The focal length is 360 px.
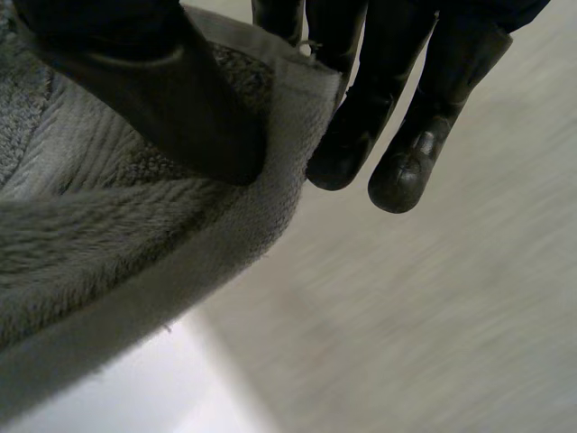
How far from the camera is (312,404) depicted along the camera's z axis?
0.531 meters

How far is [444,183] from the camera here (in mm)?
502

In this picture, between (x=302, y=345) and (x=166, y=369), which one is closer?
(x=166, y=369)

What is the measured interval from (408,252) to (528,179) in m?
0.186

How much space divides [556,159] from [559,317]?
20.8 cm

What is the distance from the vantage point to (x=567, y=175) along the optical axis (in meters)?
0.466

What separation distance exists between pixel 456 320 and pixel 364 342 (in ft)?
0.429

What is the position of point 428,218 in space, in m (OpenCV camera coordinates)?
(0.204, 0.007, 0.504)

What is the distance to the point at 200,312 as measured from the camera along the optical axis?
0.579 meters

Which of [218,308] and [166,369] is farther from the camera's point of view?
[218,308]

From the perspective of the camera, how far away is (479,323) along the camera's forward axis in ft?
1.580

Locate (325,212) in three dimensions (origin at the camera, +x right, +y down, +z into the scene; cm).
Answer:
(6.0, -0.2, 53.9)

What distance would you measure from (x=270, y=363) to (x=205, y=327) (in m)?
0.117

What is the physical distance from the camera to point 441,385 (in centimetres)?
48.9

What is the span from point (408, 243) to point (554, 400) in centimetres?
26.8

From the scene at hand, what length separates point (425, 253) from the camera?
503 millimetres

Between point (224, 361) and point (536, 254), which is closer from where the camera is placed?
point (536, 254)

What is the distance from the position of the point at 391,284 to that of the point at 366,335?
0.271 feet

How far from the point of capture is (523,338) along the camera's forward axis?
0.468 meters

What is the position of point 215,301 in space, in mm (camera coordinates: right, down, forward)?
(-114, 143, 575)

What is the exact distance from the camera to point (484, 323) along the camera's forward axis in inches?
18.89
